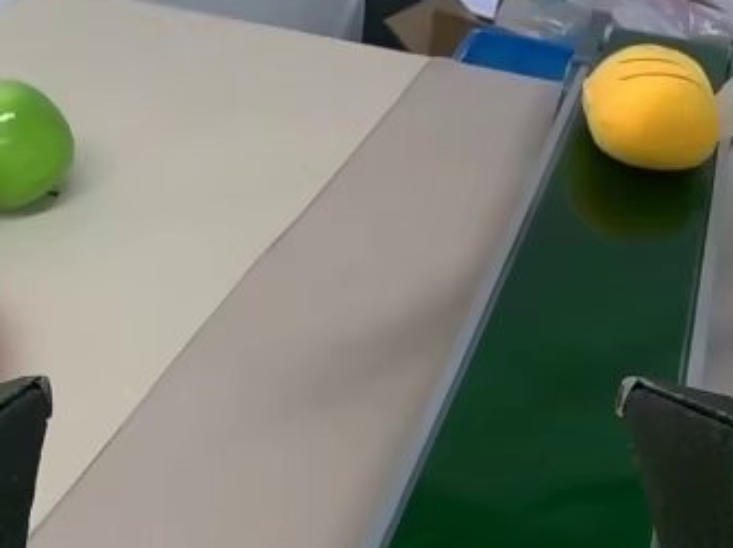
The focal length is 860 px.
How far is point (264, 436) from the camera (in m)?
0.394
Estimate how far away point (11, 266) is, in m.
0.493
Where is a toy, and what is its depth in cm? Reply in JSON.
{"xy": [651, 103], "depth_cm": 43.6}
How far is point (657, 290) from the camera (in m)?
0.374
